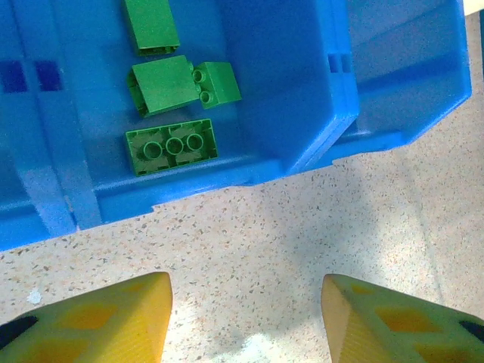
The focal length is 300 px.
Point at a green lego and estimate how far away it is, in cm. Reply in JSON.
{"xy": [162, 147], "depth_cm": 21.5}
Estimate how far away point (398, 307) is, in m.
0.07
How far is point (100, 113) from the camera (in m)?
0.21
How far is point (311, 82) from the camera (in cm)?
17.9
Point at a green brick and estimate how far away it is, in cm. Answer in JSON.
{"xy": [162, 86], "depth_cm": 19.9}
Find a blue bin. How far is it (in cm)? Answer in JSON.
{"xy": [68, 111], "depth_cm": 10.7}
